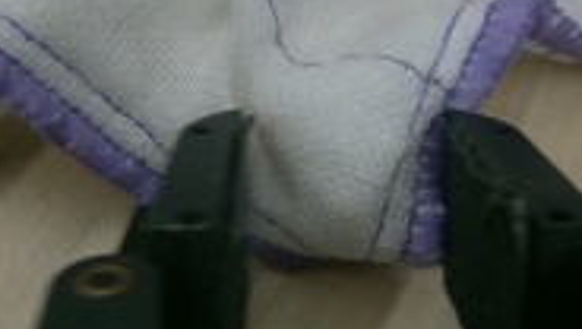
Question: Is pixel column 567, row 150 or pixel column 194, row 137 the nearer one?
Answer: Pixel column 194, row 137

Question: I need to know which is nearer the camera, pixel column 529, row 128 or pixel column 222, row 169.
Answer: Pixel column 222, row 169

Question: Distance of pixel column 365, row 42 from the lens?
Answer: 106 millimetres

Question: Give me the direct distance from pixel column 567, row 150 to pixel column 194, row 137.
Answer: 80 millimetres

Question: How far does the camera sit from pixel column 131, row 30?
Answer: 100 millimetres

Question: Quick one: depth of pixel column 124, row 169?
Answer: 101 millimetres

